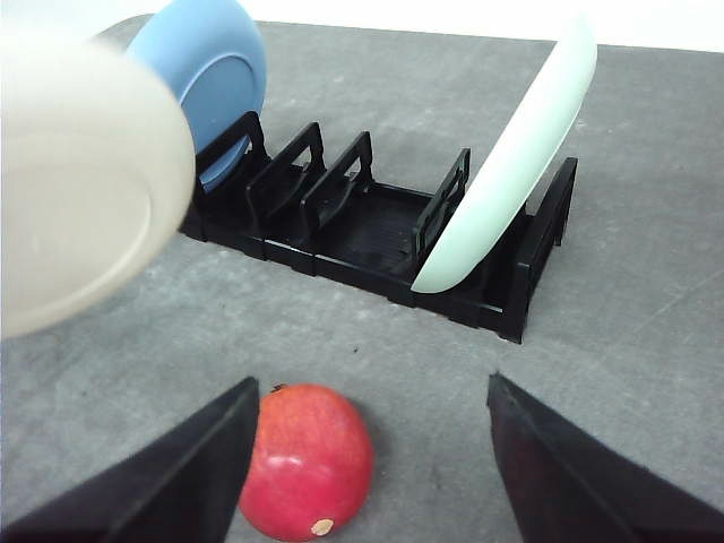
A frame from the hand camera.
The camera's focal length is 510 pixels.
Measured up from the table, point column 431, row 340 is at 0 centimetres.
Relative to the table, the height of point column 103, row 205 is 16 centimetres.
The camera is 31 centimetres above the table.
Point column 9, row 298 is 14 centimetres above the table.
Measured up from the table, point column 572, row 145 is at 0 centimetres.
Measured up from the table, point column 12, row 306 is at 13 centimetres.
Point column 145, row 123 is 18 centimetres above the table.
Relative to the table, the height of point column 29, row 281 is 14 centimetres.
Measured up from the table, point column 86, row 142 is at 19 centimetres.
